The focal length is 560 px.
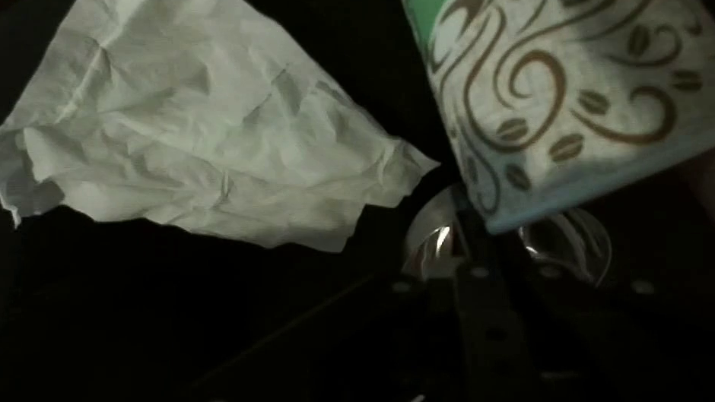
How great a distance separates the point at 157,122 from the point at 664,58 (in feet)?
0.761

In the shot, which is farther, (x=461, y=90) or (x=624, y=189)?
(x=624, y=189)

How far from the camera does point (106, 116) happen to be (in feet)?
0.901

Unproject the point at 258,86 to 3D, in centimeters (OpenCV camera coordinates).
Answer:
(-4.9, -5.7, 27.8)

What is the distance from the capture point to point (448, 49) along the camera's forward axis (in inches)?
5.47

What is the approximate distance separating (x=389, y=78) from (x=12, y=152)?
0.630 ft

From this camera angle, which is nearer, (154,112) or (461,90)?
(461,90)

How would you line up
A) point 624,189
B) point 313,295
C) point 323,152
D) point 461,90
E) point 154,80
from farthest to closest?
point 313,295, point 624,189, point 323,152, point 154,80, point 461,90

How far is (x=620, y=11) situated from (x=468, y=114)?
0.040 meters

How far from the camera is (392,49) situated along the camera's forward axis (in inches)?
10.92

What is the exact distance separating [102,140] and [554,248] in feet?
0.850

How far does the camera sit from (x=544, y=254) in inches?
13.21

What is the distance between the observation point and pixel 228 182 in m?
0.321

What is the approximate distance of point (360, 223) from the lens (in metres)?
0.360

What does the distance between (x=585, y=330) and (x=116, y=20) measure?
0.226 meters

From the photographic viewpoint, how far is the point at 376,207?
35.2 cm

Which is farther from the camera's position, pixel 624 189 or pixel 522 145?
pixel 624 189

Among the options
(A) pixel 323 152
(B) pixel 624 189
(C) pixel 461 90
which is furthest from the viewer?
(B) pixel 624 189

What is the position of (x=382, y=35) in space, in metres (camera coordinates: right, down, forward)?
(0.013, -0.081, 0.272)

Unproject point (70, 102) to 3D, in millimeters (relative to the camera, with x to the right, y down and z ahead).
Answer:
(-129, -44, 256)

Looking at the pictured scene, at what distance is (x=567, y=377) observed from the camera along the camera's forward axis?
0.097 m

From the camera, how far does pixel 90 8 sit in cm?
23.7
